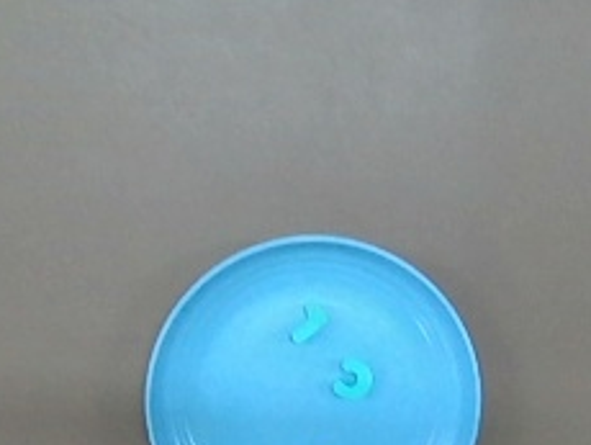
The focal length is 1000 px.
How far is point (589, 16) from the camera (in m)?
0.57
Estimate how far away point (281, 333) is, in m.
0.60
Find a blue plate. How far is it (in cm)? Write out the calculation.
Location: (312, 399)
Edge pixels: (147, 401), (479, 401)
Span in the image = 479 - 147 = 332 px
Actual span ≈ 19.6 cm
Depth = focal length × actual span / span in the image = 1000 × 19.6 / 332 = 59.0 cm
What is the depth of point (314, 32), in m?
0.57
